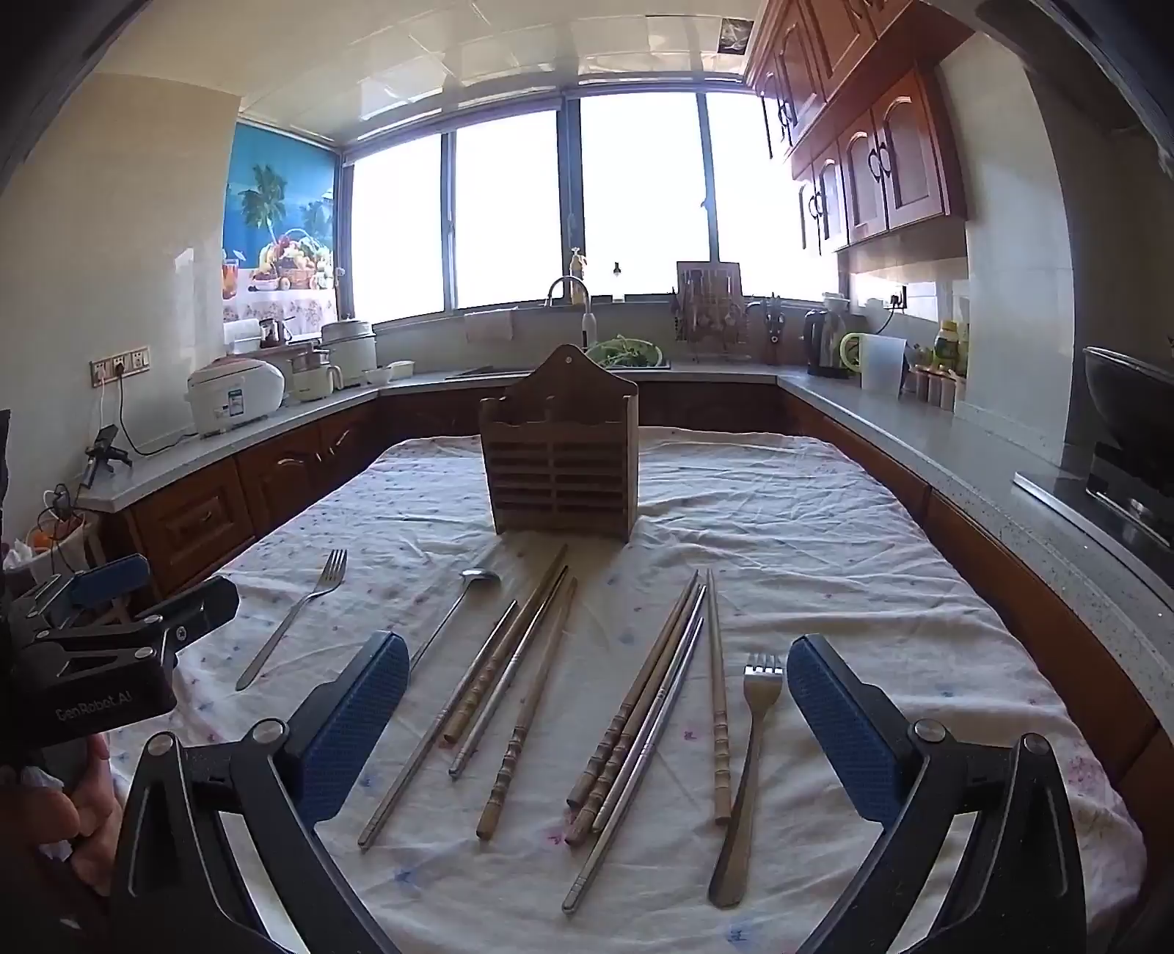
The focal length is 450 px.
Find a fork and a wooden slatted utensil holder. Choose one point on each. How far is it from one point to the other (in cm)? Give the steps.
Fork: at (336, 564), depth ≈ 39.0 cm
Wooden slatted utensil holder: at (560, 445), depth ≈ 41.7 cm
Difference across the image ≈ 24.9 cm
Depth difference = 41.7 - 39.0 = 2.7 cm
Straight-line distance = √(difference across the image² + depth difference²) = √(24.9² + 2.7²) = 25.0 cm
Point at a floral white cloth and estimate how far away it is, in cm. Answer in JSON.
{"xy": [808, 548], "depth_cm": 39.5}
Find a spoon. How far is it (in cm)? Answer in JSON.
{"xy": [478, 574], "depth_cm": 37.3}
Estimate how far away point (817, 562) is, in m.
0.37
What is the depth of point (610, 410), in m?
0.45
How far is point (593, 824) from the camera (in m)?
0.17
